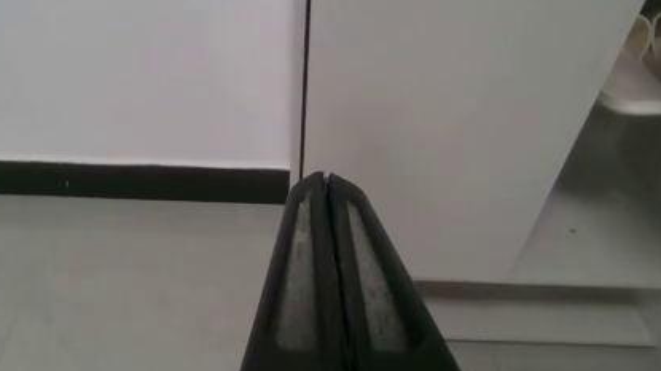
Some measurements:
Operator: Find a grey tiled floor and give the pixel.
Robot: 15,336
Operator: Where along the depth axis is the surface at 332,86, counting from the camera? Roughly is fine. Say it as you would aloud.
Robot: Forty-eight centimetres.
Operator: How far is the surface at 140,37 from me, looking through this camera? Roughly is fine. Say it as you would aloud.
Robot: Seventy-six centimetres.
